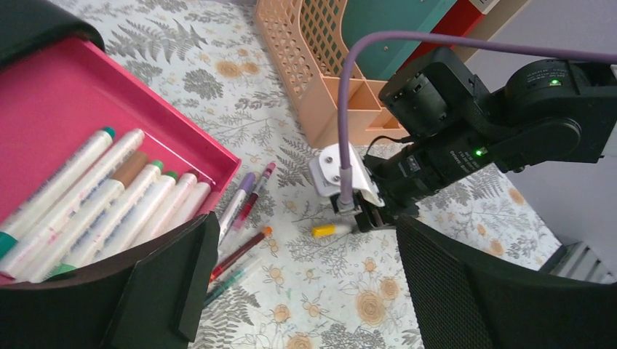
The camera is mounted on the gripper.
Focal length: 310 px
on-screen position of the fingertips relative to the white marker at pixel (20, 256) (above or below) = above
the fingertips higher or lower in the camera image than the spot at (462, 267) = higher
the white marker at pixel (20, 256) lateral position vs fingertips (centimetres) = 16 to the left
